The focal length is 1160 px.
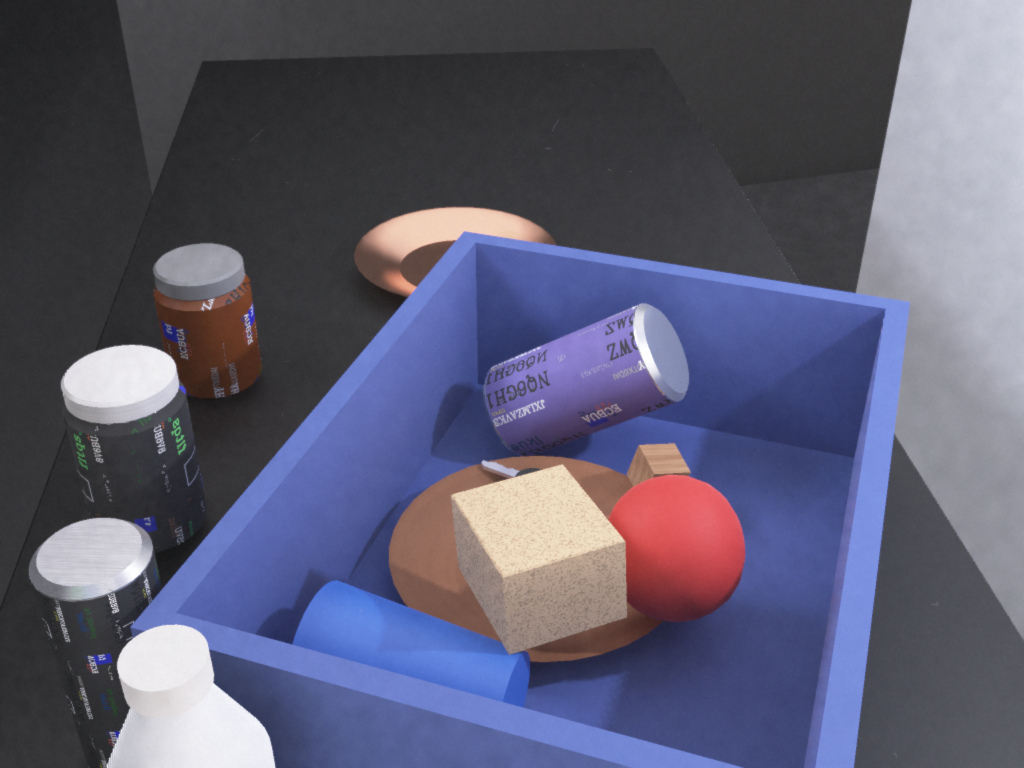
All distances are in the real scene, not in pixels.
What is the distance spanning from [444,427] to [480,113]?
0.620 meters

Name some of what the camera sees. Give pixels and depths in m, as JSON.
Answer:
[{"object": "can", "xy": [586, 381], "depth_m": 0.724}, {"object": "jar", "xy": [135, 442], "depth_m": 0.660}]

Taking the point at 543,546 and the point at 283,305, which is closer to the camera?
the point at 543,546

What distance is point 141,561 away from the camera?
515mm

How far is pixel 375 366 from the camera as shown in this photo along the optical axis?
26.34 inches

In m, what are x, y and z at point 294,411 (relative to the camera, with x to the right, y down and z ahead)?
(-0.157, 0.020, 0.839)

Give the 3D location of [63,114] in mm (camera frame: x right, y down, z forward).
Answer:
(-456, -274, 1183)

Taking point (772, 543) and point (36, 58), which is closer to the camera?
point (772, 543)

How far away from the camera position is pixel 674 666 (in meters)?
0.635

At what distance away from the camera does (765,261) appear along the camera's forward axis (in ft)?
3.384

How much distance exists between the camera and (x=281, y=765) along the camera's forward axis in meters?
0.517

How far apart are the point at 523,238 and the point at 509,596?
54.6 cm

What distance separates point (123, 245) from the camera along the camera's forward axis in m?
1.404

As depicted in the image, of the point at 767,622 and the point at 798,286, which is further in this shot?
the point at 798,286

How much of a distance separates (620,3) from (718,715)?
2.639m

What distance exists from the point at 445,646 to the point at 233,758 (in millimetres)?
166

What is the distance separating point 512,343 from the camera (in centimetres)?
83.3

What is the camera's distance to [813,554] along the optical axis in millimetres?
710
